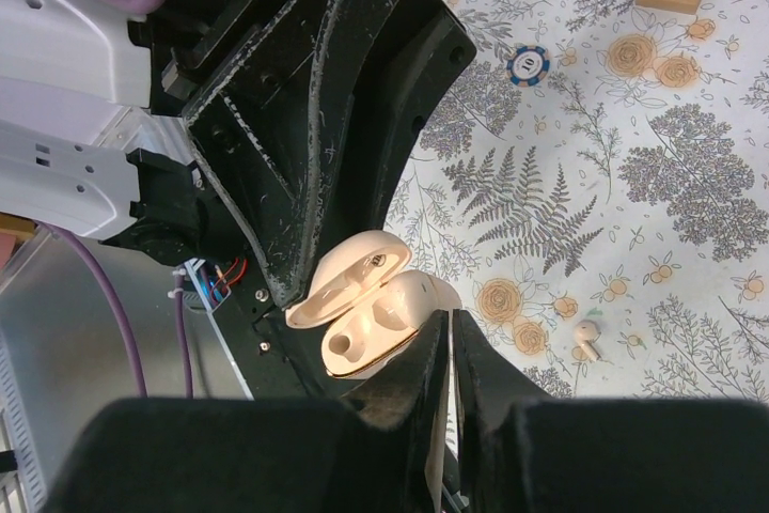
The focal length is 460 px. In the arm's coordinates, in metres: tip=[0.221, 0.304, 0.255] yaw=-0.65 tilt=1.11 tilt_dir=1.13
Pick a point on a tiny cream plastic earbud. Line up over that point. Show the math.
Tiny cream plastic earbud: pixel (585, 330)
Spot straight below the gripper: (569, 338)
Error right in the image ≈ 0.014 m
Error up in the image ≈ 0.005 m
Image right, in the arm's axes = (cos(yaw), sin(yaw)) = (cos(-0.65), sin(-0.65)) = (0.796, -0.605)
Image up, in the arm's axes = (-sin(yaw), cos(yaw)) = (0.605, 0.796)
Move = error right * image right + error up * image up = 0.014 * (0.796, -0.605) + 0.005 * (0.605, 0.796) = (0.014, -0.004) m
Goal = tip + move = (0.221, 0.304) + (0.014, -0.004) = (0.235, 0.300) m
Distance to move = sqrt(0.014^2 + (-0.004)^2) = 0.015 m
Lined up to begin with (within 0.02 m)? 0.015 < 0.02, so yes
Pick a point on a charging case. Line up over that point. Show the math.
Charging case: pixel (377, 301)
Spot straight below the gripper: (569, 338)
Error right in the image ≈ -0.028 m
Error up in the image ≈ 0.007 m
Image right, in the arm's axes = (cos(yaw), sin(yaw)) = (cos(-0.65), sin(-0.65)) = (0.796, -0.605)
Image up, in the arm's axes = (-sin(yaw), cos(yaw)) = (0.605, 0.796)
Move = error right * image right + error up * image up = -0.028 * (0.796, -0.605) + 0.007 * (0.605, 0.796) = (-0.018, 0.023) m
Goal = tip + move = (0.221, 0.304) + (-0.018, 0.023) = (0.203, 0.327) m
Distance to move = sqrt((-0.018)^2 + 0.023^2) = 0.029 m
Lined up to begin with (within 0.02 m)? 0.029 >= 0.02, so no
